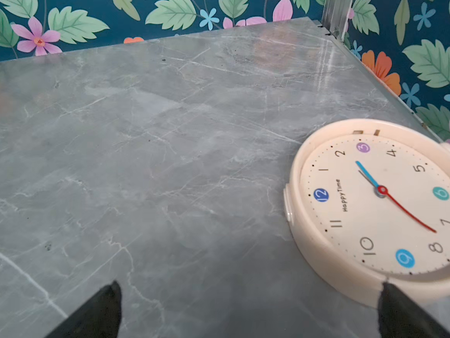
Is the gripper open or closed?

Open

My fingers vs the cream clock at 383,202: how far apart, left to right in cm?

Roughly 9.1 cm right.

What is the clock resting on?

The clock is on a grey marble-patterned surface.

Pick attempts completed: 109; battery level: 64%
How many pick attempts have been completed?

109 pick attempts

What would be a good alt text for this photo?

A round cream clock lies on a grey marble-patterned surface with floral wallpaper behind it.

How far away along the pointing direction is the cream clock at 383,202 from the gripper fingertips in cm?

Roughly 7.6 cm.

